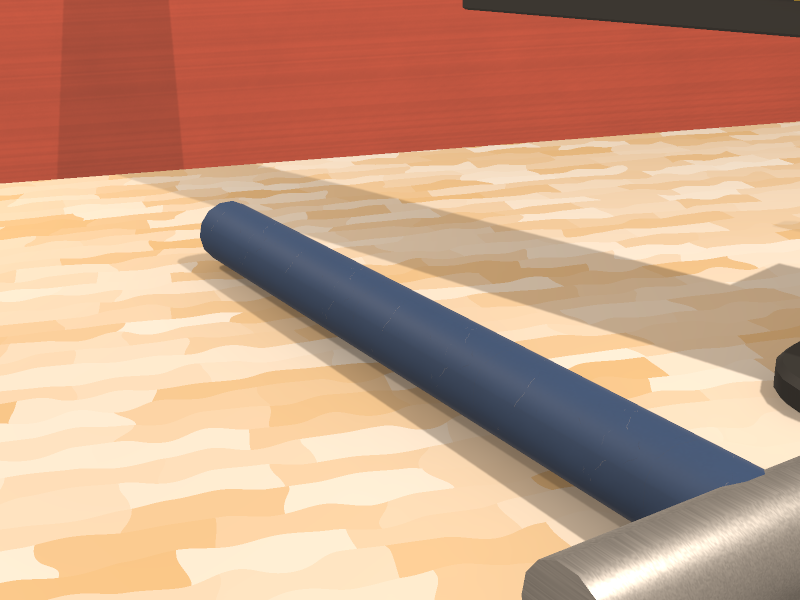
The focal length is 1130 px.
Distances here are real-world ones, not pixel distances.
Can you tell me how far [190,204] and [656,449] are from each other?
34.6 centimetres

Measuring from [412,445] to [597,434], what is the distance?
0.062 m

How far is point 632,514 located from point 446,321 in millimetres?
90

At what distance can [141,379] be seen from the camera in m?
0.354

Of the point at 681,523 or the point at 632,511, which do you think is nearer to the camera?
the point at 681,523

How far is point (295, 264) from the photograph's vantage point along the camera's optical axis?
1.276 feet

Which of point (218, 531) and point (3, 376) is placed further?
point (3, 376)

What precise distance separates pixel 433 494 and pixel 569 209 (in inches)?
10.56

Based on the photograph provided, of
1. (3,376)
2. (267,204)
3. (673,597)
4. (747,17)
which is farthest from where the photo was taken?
(267,204)

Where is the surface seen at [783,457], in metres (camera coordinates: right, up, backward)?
(0.101, -0.041, -0.297)

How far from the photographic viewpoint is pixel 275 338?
0.384 metres

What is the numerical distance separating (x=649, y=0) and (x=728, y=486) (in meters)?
0.232

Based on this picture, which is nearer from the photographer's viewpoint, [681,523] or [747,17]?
[681,523]

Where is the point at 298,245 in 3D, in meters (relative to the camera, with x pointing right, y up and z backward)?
(-0.036, 0.019, -0.397)

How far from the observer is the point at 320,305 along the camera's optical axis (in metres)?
0.371

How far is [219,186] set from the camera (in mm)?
581

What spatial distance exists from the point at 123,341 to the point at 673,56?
471 millimetres

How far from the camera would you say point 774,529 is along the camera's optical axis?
0.726ft

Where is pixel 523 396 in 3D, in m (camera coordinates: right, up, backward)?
(0.031, -0.024, -0.287)

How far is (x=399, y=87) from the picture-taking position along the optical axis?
0.693m

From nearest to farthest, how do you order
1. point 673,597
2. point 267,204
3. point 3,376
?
point 673,597 < point 3,376 < point 267,204

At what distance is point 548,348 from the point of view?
37.0 centimetres

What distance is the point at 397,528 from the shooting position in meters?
0.269
